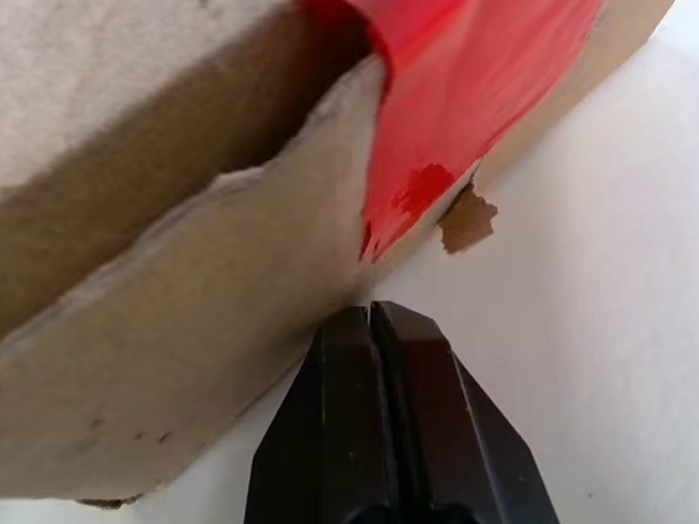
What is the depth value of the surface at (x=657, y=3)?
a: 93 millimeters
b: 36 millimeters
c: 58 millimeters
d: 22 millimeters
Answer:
a
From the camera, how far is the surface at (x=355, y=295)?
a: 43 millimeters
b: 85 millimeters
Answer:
b
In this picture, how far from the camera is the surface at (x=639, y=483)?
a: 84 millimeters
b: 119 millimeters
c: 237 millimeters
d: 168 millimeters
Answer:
a
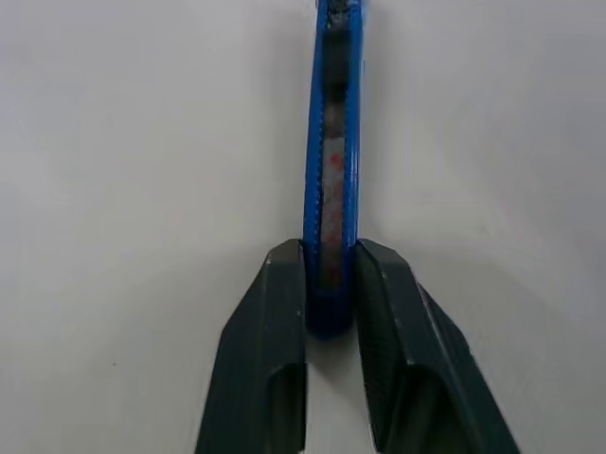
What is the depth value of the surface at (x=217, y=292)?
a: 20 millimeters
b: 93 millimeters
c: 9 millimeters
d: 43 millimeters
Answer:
b
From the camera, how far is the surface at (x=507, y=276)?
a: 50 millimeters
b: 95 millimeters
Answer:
b
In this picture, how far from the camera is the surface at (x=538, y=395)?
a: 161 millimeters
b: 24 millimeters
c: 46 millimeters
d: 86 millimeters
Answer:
d
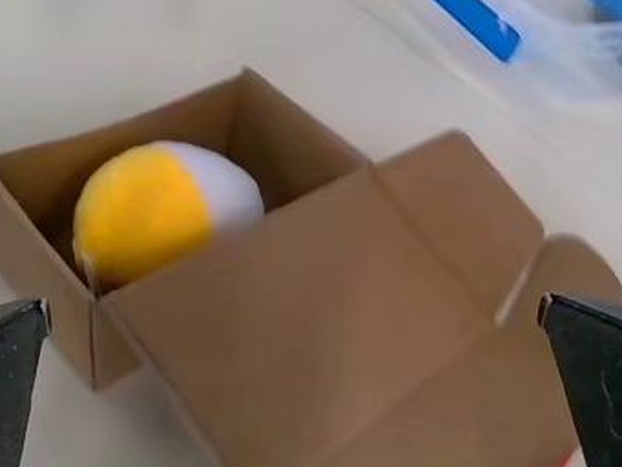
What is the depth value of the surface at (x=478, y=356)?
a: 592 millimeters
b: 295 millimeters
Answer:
b
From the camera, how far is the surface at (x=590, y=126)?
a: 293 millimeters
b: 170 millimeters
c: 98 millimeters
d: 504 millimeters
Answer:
d
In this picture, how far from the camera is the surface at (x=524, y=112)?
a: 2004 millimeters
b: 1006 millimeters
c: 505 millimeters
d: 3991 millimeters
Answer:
c
